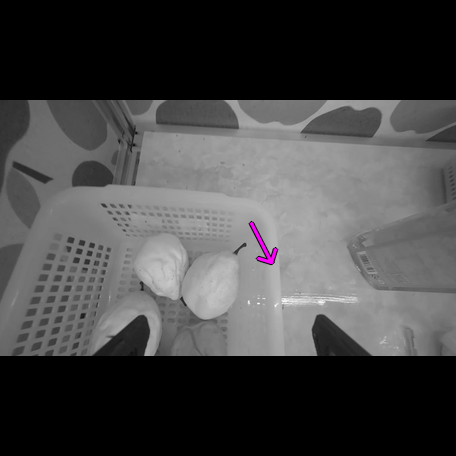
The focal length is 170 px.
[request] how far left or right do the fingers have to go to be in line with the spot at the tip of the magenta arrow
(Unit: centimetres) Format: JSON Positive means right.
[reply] {"right_cm": 4.4}
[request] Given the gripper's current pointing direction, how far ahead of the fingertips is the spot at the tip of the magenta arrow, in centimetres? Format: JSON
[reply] {"estimate_cm": 9.2}
